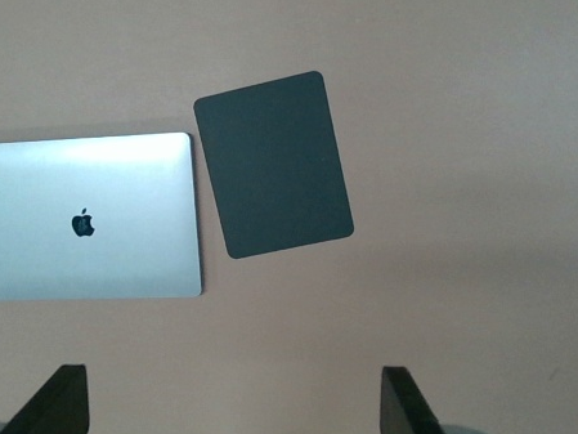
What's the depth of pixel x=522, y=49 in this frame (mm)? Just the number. 591
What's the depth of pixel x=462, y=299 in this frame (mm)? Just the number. 643
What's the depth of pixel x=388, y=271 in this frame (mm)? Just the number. 641
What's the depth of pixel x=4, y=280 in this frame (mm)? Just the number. 664
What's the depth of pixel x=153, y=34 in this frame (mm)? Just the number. 606
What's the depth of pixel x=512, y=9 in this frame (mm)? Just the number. 585
